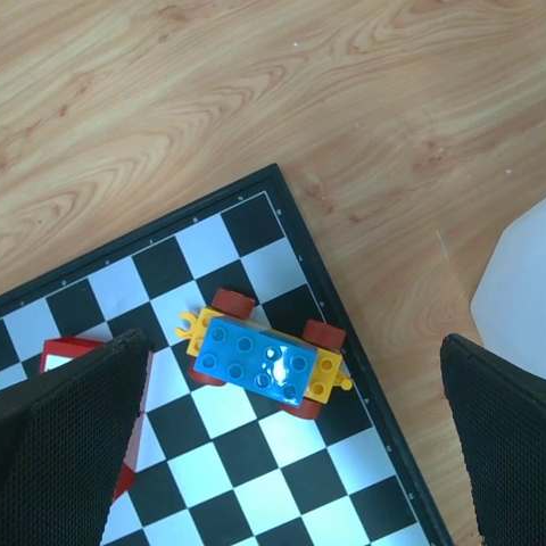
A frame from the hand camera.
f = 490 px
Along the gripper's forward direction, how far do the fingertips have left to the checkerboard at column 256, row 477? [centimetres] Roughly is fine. 3 cm from the fingertips.
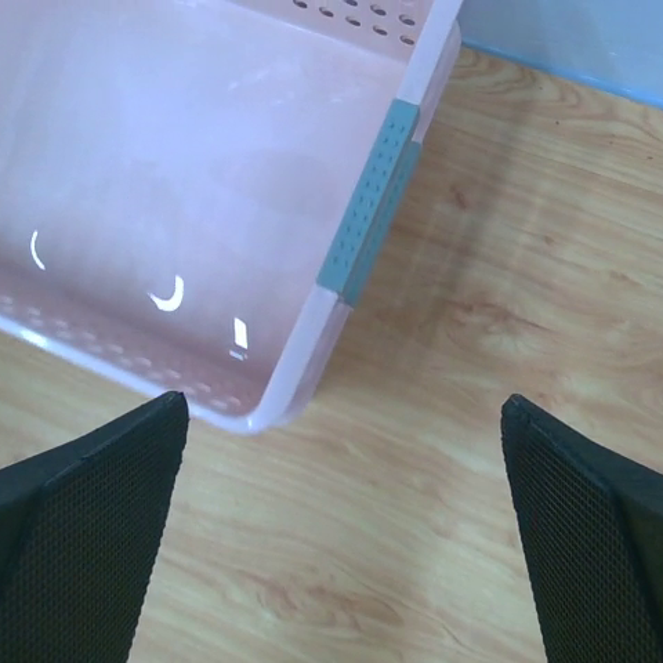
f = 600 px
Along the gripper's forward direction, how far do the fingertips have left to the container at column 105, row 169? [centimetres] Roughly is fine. 23 cm from the fingertips.
